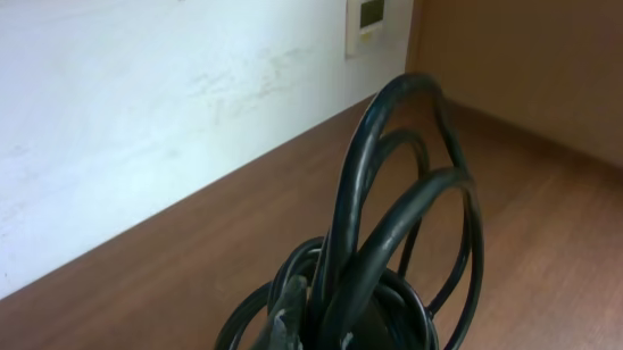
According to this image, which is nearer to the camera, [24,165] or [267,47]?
[24,165]

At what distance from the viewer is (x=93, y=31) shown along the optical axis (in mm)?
455

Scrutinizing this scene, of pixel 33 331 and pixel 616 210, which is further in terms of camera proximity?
pixel 616 210

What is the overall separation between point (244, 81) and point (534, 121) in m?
0.625

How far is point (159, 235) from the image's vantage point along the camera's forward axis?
61.2cm

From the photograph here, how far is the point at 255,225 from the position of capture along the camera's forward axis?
622 mm

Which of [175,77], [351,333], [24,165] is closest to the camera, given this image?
[351,333]

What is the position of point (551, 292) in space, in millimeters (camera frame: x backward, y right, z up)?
(-501, 339, -166)

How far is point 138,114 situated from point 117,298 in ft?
0.854

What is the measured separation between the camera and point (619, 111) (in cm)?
65.3

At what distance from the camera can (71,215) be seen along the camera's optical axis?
0.546 metres

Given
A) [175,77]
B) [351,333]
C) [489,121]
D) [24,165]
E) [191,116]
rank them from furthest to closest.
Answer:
[489,121]
[191,116]
[175,77]
[24,165]
[351,333]

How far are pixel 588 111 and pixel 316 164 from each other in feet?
1.806

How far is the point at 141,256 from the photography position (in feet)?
1.910

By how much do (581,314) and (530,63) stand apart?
0.503m

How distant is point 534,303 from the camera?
1.607 feet

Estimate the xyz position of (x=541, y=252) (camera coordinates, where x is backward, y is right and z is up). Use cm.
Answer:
(-55.3, 35.8, -12.1)

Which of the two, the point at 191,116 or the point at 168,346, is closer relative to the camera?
the point at 168,346

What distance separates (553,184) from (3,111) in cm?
84.1

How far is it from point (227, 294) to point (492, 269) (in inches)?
15.23

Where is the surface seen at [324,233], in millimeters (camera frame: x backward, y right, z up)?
(-603, 22, -95)

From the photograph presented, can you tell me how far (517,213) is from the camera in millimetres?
616

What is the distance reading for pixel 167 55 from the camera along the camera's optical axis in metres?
0.530
